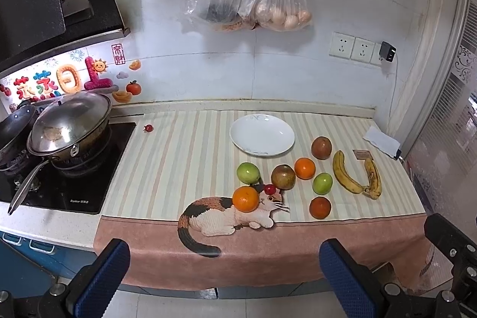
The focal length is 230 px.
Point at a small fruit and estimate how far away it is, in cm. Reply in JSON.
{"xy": [247, 172], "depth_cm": 60.0}
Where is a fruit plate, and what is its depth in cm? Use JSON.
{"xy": [262, 135], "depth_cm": 75.6}
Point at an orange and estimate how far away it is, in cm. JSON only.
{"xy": [245, 198], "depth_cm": 54.7}
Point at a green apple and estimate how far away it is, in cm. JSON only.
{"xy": [323, 182], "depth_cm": 57.1}
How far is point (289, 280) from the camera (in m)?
0.598
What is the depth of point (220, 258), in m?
0.496
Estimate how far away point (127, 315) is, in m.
1.012
